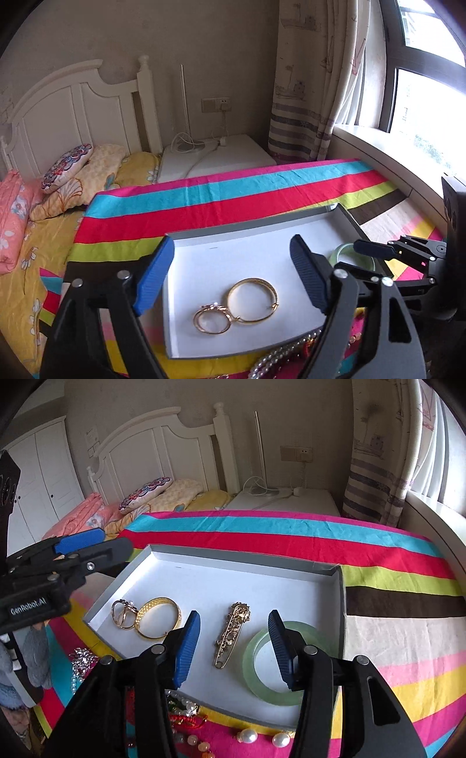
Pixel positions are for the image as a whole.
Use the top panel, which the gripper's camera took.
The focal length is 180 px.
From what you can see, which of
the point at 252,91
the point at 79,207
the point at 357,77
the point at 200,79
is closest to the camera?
the point at 357,77

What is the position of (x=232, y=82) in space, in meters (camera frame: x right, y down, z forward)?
(0.001, -0.627, 0.897)

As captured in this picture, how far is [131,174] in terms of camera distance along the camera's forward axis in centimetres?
74.9

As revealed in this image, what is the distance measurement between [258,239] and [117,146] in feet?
3.187

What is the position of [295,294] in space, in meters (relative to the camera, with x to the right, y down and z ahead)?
(0.079, 0.128, 0.188)

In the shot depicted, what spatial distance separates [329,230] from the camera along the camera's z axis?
26.8 centimetres

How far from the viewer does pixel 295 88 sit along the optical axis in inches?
27.05

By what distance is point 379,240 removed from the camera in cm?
23.6

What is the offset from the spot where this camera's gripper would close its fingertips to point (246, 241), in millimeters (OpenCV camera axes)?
(22, 40, 130)

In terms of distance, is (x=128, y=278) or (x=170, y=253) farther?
(x=170, y=253)

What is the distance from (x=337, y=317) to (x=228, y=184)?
35.6 centimetres

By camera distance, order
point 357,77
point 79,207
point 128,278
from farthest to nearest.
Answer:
1. point 79,207
2. point 357,77
3. point 128,278

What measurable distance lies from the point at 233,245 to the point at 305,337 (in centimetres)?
16.4

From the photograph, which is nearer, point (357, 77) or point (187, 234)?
point (187, 234)

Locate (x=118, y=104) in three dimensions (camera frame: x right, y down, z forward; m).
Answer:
(-0.627, -0.482, 0.752)

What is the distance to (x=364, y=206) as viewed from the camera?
0.314 m

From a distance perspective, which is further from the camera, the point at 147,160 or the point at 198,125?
the point at 198,125

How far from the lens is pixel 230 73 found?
2.834 feet

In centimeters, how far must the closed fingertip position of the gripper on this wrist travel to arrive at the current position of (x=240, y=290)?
11.1

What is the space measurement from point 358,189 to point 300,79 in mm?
582

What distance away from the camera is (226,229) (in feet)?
0.842

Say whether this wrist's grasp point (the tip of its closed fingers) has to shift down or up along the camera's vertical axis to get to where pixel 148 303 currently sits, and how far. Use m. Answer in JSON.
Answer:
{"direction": "down", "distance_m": 0.019}

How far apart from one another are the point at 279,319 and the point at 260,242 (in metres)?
0.120

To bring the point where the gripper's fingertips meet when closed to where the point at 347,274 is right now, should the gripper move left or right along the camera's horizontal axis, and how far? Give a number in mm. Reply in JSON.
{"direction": "right", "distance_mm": 56}

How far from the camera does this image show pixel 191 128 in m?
0.994

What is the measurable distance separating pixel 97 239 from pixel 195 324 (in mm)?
242

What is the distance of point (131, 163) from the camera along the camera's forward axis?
0.815m
